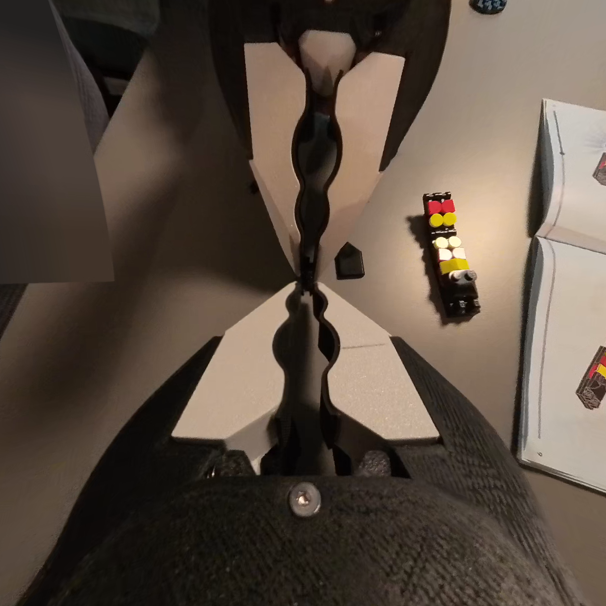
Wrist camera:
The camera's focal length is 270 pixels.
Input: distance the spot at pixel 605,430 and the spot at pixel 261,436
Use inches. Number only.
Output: 6.9
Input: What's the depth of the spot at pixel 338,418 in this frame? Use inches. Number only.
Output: 2.7
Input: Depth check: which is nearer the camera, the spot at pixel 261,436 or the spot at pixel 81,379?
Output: spot at pixel 261,436
